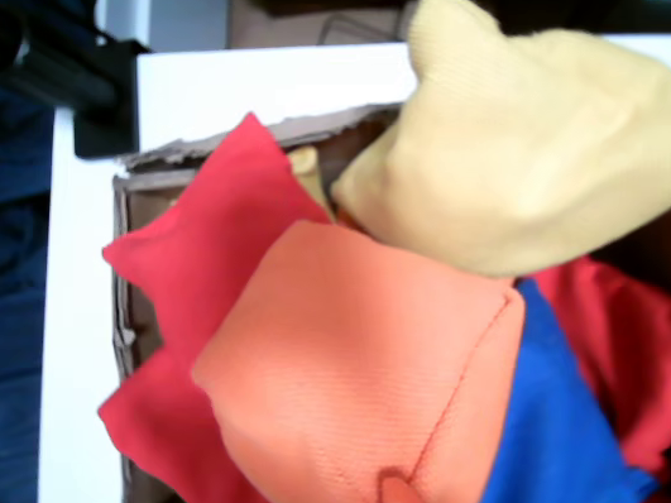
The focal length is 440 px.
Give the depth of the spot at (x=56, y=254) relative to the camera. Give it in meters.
~0.261m
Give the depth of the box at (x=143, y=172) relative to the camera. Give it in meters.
~0.173m
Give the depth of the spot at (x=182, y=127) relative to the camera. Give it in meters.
~0.240m
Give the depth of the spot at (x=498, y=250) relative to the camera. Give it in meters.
~0.121m
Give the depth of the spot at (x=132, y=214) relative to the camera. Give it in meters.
~0.174m
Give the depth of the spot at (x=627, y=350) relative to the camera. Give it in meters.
~0.140m
